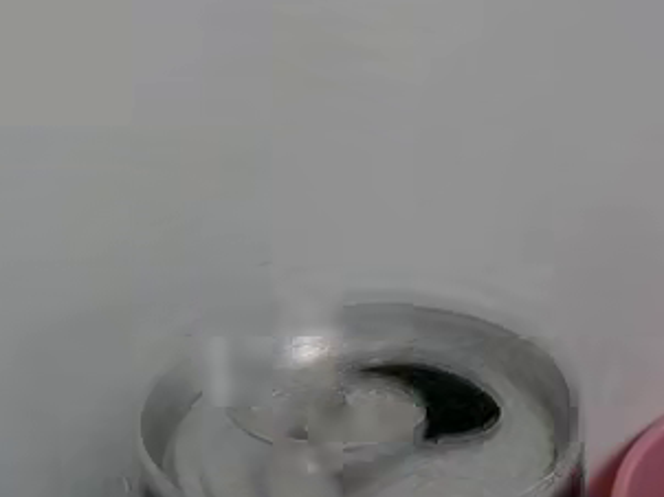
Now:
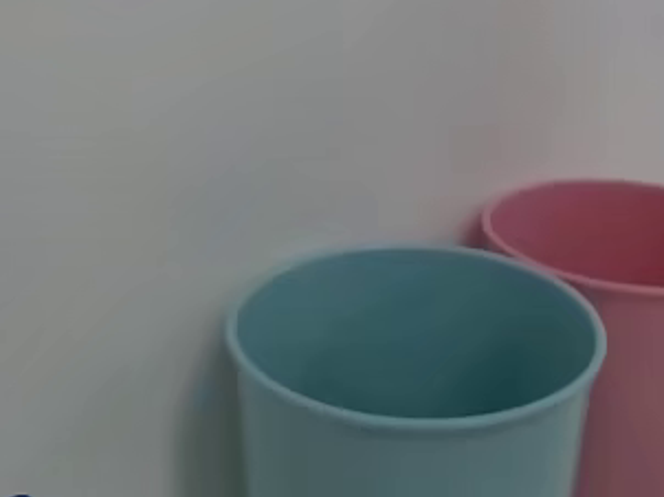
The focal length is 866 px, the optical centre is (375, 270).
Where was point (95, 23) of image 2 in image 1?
out of view
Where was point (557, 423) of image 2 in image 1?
out of view
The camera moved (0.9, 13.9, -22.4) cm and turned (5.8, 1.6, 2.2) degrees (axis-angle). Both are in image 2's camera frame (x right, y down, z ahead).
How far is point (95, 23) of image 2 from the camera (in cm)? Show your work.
Match in image 1: out of view, so can't triangulate
Depth ≈ 33.9 cm
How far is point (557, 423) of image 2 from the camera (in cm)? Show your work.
Match in image 1: out of view, so can't triangulate
Depth ≈ 33.6 cm
